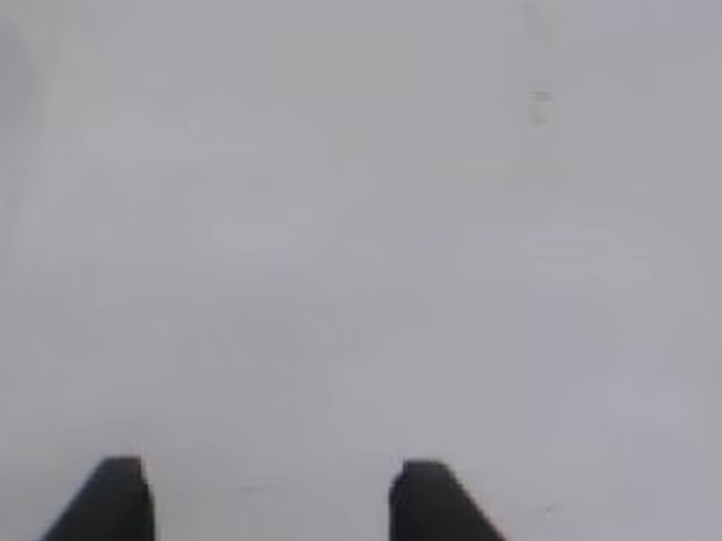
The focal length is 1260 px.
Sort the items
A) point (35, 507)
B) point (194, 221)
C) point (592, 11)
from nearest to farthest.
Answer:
1. point (35, 507)
2. point (194, 221)
3. point (592, 11)

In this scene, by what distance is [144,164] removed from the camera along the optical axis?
417 mm

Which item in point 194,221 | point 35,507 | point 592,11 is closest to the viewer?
point 35,507

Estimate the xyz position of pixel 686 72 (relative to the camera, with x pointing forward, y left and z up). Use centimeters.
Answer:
(45.6, -11.5, 7.0)

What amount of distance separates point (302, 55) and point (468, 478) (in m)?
0.169

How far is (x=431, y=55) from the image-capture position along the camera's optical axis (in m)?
0.454

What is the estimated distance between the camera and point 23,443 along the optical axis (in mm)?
358

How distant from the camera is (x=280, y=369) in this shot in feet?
1.236

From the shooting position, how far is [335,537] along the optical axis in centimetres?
34.9

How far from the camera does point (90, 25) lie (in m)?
0.452

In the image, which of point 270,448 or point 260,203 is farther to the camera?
point 260,203

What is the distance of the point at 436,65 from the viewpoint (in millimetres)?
451

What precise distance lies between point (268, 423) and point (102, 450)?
0.048m

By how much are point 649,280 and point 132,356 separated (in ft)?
0.531

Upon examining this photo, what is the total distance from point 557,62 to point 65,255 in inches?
7.37

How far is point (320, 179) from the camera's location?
0.419 meters

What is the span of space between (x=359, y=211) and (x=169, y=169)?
0.214ft

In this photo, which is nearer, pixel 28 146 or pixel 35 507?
pixel 35 507

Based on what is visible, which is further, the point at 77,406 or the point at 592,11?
the point at 592,11

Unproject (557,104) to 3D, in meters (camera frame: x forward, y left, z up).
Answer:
(0.443, -0.068, 0.058)

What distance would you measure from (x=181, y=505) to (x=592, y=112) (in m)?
0.199

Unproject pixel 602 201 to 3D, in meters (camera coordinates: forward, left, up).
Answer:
(0.421, -0.079, 0.023)

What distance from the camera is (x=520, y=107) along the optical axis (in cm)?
44.2
